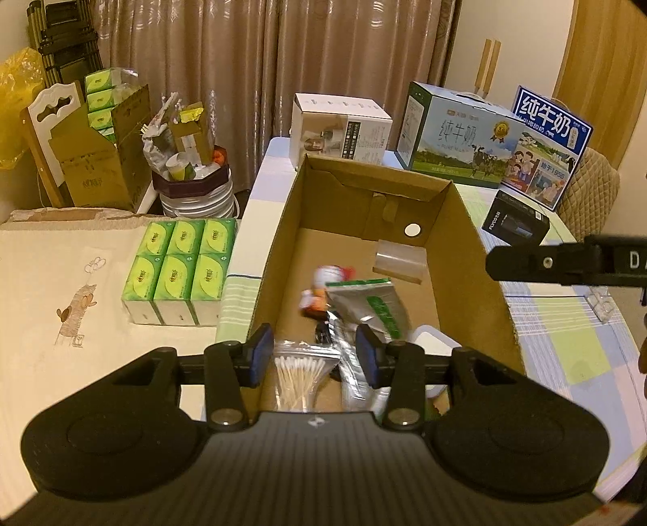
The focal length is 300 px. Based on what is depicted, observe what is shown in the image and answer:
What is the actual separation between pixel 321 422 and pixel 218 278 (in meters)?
0.58

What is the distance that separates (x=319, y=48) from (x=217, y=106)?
0.59 meters

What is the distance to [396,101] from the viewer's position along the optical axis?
1338 millimetres

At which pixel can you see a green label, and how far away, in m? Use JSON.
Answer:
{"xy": [383, 315], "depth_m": 0.288}

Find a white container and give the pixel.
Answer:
(429, 340)

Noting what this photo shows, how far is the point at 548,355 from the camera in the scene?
328 mm

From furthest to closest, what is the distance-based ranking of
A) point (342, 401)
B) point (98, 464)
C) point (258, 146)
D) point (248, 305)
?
point (258, 146), point (248, 305), point (342, 401), point (98, 464)

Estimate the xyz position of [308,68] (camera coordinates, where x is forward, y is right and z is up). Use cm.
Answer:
(126.7, -3.4, 91.6)

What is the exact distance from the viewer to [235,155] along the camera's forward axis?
1569 millimetres

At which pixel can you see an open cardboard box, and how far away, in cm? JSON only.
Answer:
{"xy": [461, 259], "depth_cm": 32.7}

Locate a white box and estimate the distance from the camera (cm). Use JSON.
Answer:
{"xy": [344, 130], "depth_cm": 53.2}

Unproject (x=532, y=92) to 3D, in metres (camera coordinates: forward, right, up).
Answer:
(0.508, 0.530, 0.399)

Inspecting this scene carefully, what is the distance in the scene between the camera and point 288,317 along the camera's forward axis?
34.4 cm

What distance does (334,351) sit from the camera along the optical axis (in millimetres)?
280

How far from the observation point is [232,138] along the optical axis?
1504mm

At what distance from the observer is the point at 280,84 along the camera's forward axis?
126.5 cm

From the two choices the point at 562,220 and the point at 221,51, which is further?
the point at 221,51

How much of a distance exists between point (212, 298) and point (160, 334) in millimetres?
163

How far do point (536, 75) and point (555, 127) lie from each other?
0.816 ft

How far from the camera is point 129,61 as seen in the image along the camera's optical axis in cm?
111.2

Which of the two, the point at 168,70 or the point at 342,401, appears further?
the point at 168,70
